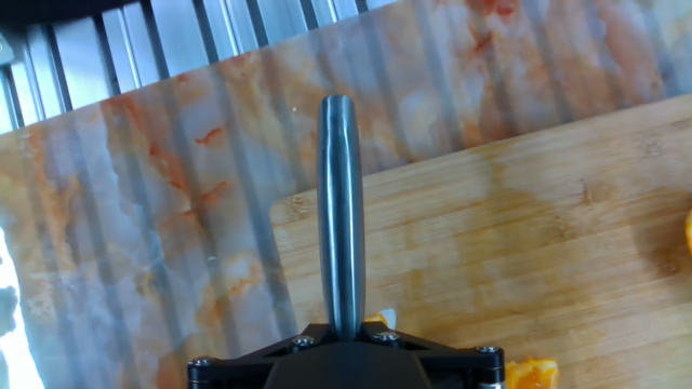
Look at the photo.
Estimate the camera's range to the surface at (106, 308). In mm, please. Answer: 374 millimeters
In this picture, how far from the camera is the surface at (181, 188) (mm)? Answer: 375 millimeters
If I'm looking through this camera, how far away is the surface at (270, 213) (mm)? Answer: 356 millimeters
How long would a straight line from the surface at (608, 151) to the surface at (181, 188) be (mm)? Answer: 312 millimeters
So how far away from us is the surface at (215, 294) in this picture (mm)? Answer: 370 millimeters
What's the 3D distance the surface at (215, 294) to the surface at (106, 308) (mm)? Answer: 85 millimeters
Can you tell how far the surface at (608, 151) is from the camera (mm)? Answer: 342 millimeters
Report the depth value at the surface at (534, 115). In mm, please. Answer: 362 millimeters
